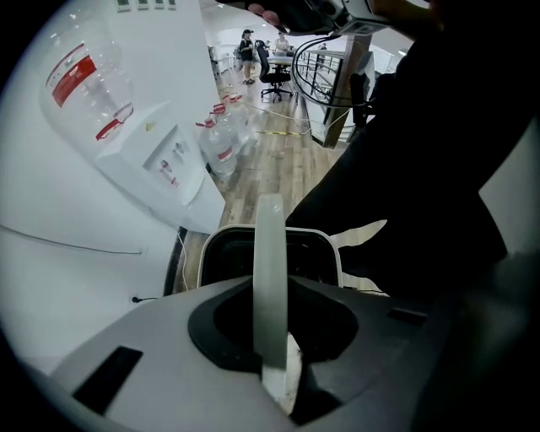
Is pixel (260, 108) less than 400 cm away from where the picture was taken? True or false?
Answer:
True.
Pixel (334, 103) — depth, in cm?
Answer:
Around 99.4 cm.
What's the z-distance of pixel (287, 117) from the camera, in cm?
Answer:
Around 177.4 cm.
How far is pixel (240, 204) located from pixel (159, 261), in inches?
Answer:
Around 29.8 in.
